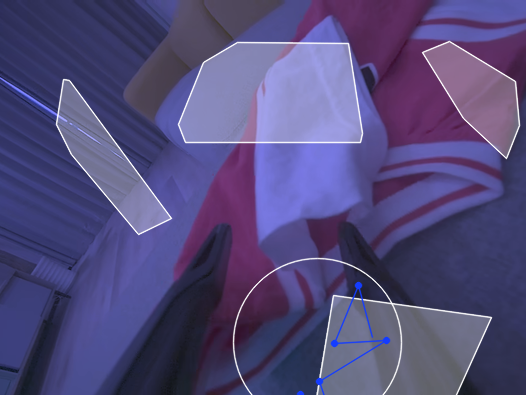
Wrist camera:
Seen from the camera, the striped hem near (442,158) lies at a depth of 0.099 metres.
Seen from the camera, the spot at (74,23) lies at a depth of 2.822 metres.
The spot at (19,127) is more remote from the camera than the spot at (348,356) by 2.788 metres.
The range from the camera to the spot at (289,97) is 0.144 metres.
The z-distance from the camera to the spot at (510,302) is 0.068 metres.
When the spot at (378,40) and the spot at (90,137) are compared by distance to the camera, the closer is the spot at (378,40).
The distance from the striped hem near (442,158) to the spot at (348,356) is 0.082 metres.
